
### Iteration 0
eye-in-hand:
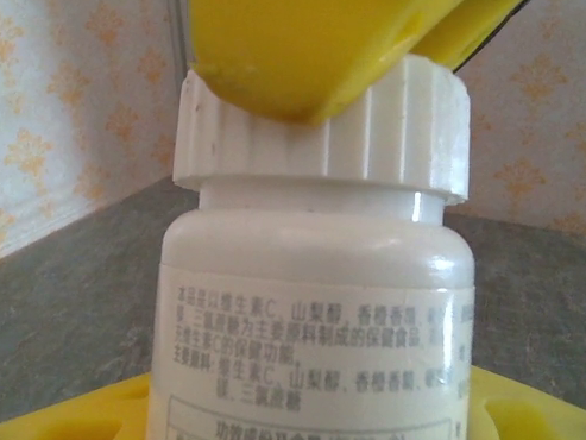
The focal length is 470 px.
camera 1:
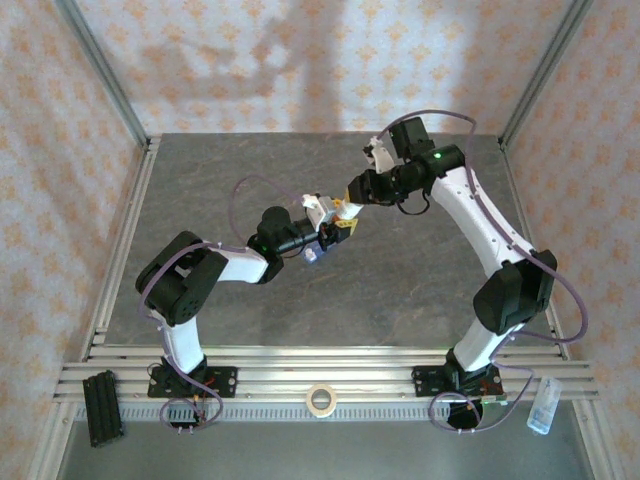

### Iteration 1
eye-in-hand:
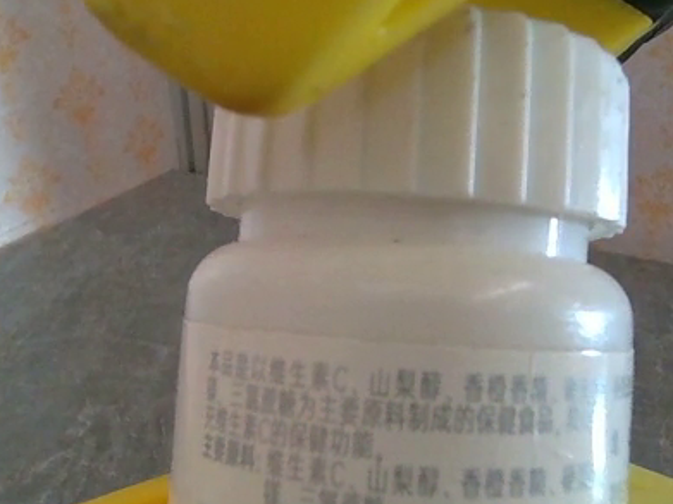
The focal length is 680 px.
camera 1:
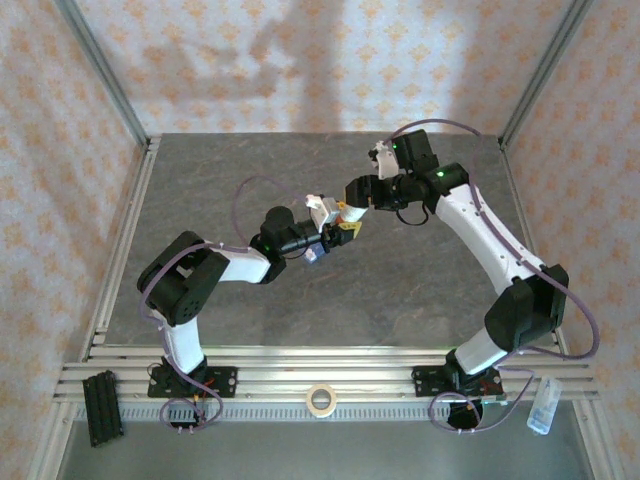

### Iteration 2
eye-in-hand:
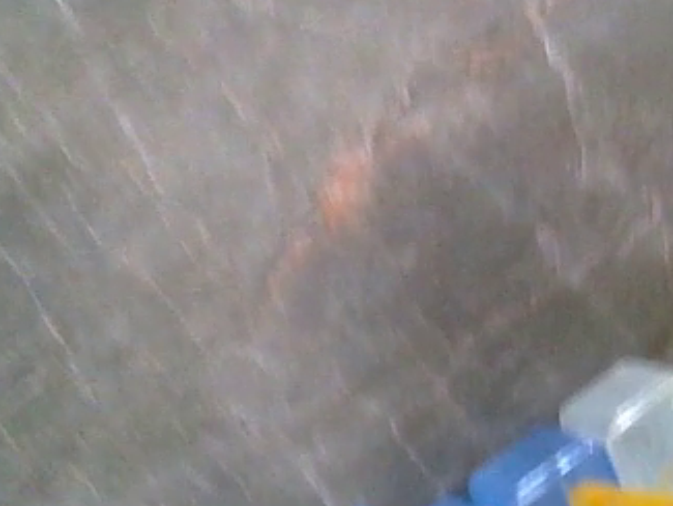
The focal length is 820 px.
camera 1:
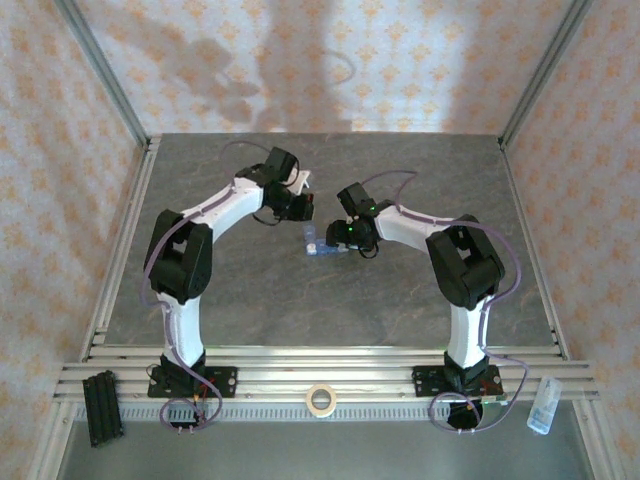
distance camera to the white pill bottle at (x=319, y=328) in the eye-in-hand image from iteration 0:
2.0 in
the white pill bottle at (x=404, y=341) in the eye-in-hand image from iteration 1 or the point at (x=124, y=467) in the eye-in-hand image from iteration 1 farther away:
The point at (x=124, y=467) in the eye-in-hand image from iteration 1
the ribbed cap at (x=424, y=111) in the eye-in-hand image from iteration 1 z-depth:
2.0 in
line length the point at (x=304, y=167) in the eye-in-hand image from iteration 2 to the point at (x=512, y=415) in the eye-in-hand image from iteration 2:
3.0 in
